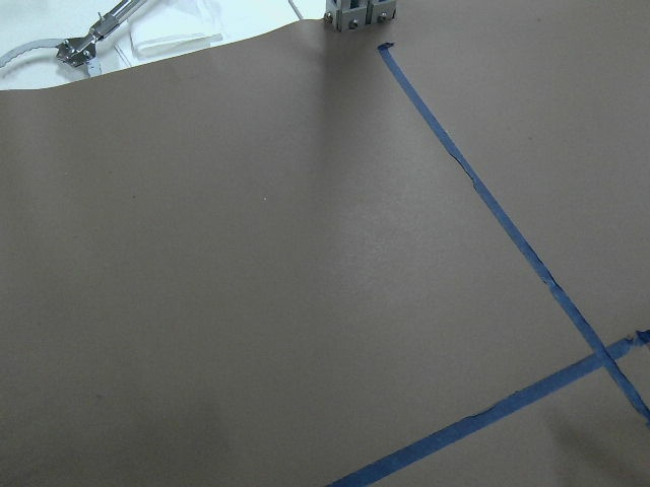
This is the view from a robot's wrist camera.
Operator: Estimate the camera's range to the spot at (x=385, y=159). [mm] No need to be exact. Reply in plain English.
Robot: I'd estimate 405 millimetres.
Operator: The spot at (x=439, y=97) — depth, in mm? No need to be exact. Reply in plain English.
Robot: I'd estimate 444 millimetres.
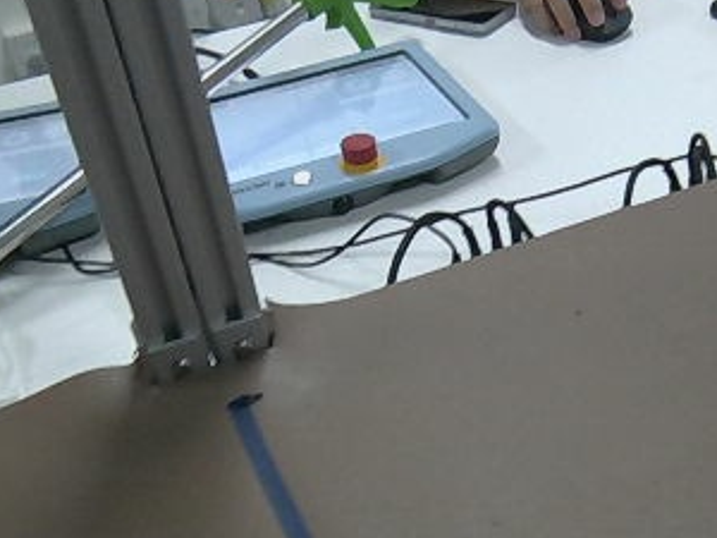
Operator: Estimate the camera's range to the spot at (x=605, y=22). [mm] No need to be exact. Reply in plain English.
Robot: I'd estimate 1110 millimetres.
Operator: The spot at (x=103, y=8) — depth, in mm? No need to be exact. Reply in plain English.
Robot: I'd estimate 480 millimetres.
